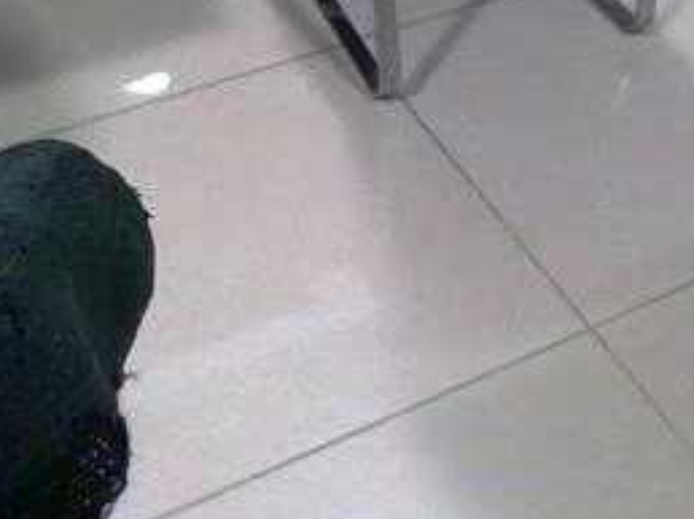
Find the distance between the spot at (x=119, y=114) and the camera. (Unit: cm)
~130.7 centimeters
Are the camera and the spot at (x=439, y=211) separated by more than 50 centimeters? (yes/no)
yes
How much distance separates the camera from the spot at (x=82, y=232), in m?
~0.088 meters
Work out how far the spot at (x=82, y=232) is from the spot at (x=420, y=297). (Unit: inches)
~39.6 inches
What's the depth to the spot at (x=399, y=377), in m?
~1.027 meters
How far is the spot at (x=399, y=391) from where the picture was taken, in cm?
~101.6 centimeters
